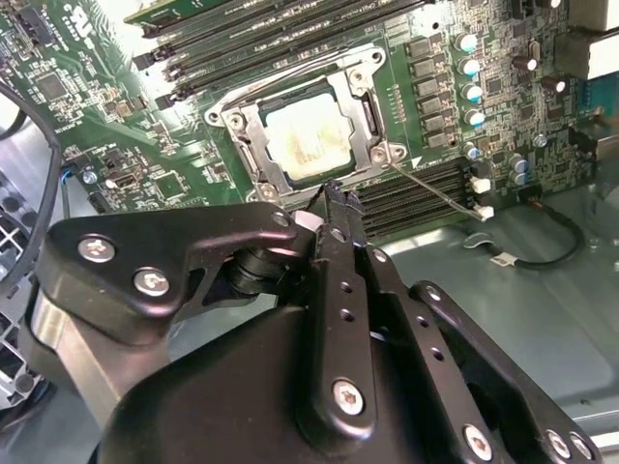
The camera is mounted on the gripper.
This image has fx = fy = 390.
Depth comparison of the dark cpu cover at [359, 93] and the thin metal lever at [429, 187]: the farther is the thin metal lever.
The real-world distance between the spot at pixel [493, 132] and the dark cpu cover at [359, 93] is approximately 8 centimetres.
The spot at pixel [305, 63] and the spot at pixel [31, 327] differ in depth, and the closer of them is the spot at pixel [31, 327].
From where the picture was taken, the spot at pixel [330, 328] is about 8 centimetres away.
The distance from the camera to the spot at pixel [493, 132] comes out to 22 centimetres.
Looking through the camera, the spot at pixel [440, 210] is about 25 centimetres away.
The distance from the spot at pixel [162, 115] to the thin metal lever at [429, 187] is 16 centimetres.
As the crow flies, the spot at pixel [330, 328] to the spot at pixel [31, 327] is 6 centimetres.
